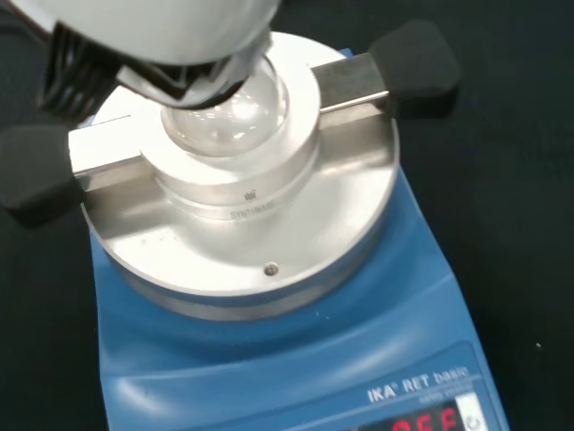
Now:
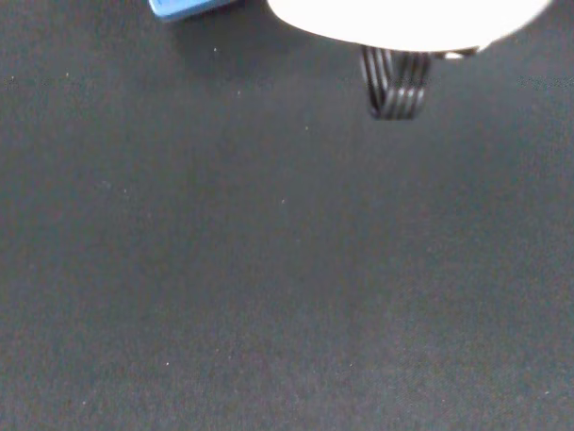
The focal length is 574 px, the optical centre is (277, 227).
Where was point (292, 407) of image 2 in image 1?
out of view
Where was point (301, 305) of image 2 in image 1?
out of view
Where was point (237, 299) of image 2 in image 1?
out of view
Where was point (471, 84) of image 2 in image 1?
out of view
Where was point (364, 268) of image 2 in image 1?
out of view
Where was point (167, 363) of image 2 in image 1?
out of view
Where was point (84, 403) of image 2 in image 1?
out of view
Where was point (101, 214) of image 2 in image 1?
out of view
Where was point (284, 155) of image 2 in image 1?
out of view
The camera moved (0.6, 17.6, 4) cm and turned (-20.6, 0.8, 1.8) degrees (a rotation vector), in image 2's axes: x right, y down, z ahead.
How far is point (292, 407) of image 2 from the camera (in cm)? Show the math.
In image 1: out of view, so can't triangulate
Estimated depth ≈ 23.5 cm
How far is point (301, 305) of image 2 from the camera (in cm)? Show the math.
In image 1: out of view, so can't triangulate
Estimated depth ≈ 24.0 cm
